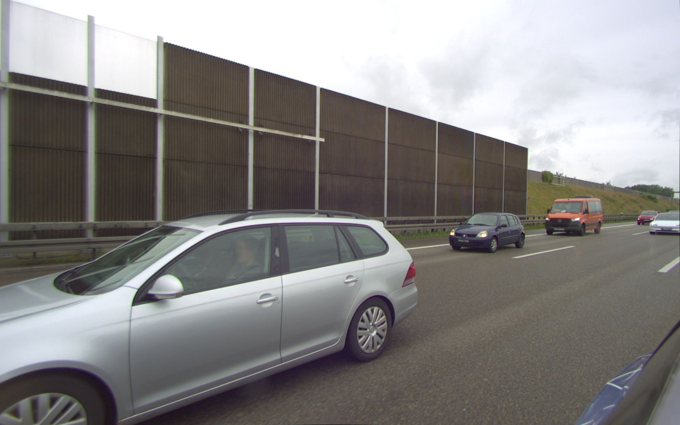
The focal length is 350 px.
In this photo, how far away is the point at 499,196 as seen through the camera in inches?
1142

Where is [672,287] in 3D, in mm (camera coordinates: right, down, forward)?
(6432, 1451, 6715)

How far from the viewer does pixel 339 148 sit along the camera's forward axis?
17.7 m

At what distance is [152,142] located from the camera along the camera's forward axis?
1222cm

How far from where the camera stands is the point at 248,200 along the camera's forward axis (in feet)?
47.7

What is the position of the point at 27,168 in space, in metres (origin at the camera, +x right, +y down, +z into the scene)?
(-8.89, -1.10, 10.13)

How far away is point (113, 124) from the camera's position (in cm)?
1150

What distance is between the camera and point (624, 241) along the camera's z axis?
16674 mm

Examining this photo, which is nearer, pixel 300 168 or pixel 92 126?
pixel 92 126

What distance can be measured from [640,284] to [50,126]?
1543 cm

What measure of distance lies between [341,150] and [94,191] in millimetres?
10643

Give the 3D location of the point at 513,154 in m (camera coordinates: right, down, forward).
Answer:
(15.51, -4.53, 30.60)

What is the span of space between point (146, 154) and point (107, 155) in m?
1.13

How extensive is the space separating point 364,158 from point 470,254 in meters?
8.75

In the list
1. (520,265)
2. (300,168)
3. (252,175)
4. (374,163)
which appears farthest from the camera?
(374,163)

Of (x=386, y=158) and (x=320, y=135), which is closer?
(x=320, y=135)

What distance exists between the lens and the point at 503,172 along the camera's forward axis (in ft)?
96.6

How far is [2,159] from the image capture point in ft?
32.3

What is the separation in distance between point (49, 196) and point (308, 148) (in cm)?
976

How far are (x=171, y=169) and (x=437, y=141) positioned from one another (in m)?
16.7

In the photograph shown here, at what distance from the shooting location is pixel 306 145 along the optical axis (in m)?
16.4

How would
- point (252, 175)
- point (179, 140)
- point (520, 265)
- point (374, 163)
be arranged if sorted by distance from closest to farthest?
1. point (520, 265)
2. point (179, 140)
3. point (252, 175)
4. point (374, 163)

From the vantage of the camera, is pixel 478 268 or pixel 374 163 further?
pixel 374 163
